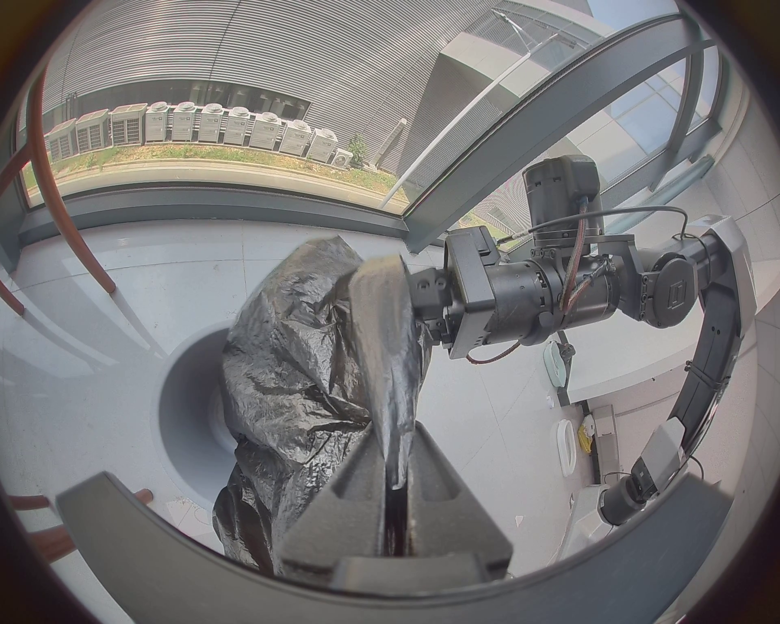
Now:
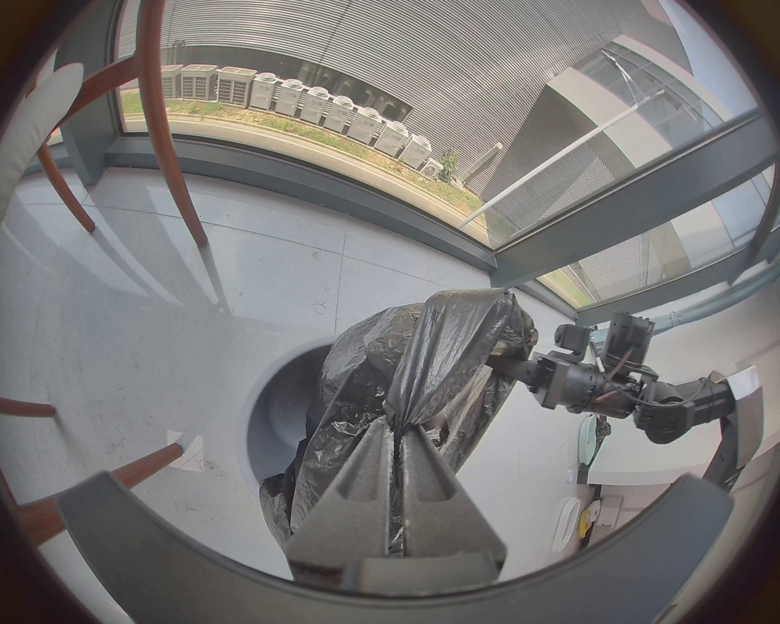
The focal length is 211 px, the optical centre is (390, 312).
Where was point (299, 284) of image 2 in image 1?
[207, 300]
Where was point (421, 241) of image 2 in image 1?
[324, 224]
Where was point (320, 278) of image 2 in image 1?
[226, 288]
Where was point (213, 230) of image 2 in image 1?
[119, 274]
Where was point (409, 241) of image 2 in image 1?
[311, 228]
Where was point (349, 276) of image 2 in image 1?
[255, 277]
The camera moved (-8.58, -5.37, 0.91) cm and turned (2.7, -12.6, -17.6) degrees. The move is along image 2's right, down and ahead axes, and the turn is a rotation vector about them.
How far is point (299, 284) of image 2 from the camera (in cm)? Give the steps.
Same point in image 1: (207, 300)
Lens distortion: too large to triangulate
Depth by eye ≈ 45.0 cm
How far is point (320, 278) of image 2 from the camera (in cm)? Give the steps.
Same point in image 1: (226, 288)
Lens distortion: too large to triangulate
Depth by eye ≈ 48.0 cm
